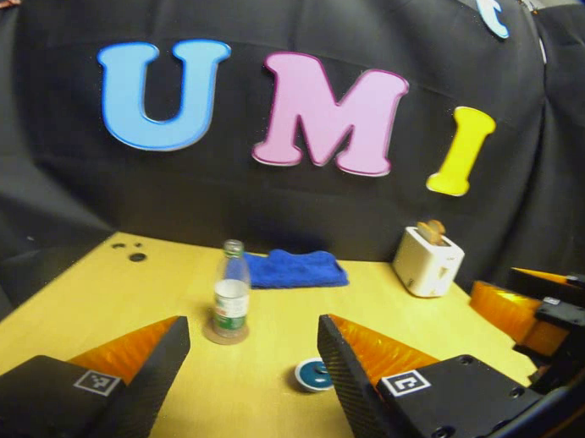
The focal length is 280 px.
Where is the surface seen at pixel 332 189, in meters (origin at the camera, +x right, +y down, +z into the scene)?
(0.103, -0.083, 0.684)

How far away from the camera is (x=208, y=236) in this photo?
0.72 metres

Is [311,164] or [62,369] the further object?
[311,164]

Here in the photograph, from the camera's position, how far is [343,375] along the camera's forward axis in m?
0.10

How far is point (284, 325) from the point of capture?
0.54 metres

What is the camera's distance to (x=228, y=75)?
1.690ft

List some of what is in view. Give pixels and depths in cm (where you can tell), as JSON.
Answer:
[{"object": "coaster", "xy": [224, 335], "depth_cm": 45.7}, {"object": "table", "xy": [61, 311], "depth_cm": 38.1}, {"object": "water bottle", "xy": [231, 294]}, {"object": "lidded teacup", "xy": [310, 375], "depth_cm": 37.0}]

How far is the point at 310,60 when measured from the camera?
514mm

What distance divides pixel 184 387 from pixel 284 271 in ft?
1.36

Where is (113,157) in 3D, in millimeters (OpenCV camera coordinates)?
(-453, -174, 566)

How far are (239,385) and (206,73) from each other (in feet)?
2.31

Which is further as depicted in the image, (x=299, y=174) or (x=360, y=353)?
(x=299, y=174)

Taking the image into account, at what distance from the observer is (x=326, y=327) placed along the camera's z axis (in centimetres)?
14.1

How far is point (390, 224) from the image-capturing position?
2.505 feet

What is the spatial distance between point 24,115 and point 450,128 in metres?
1.25

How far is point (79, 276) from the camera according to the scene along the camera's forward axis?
1.649 ft

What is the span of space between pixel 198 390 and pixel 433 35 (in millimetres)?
1037

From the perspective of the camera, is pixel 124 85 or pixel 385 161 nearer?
pixel 124 85
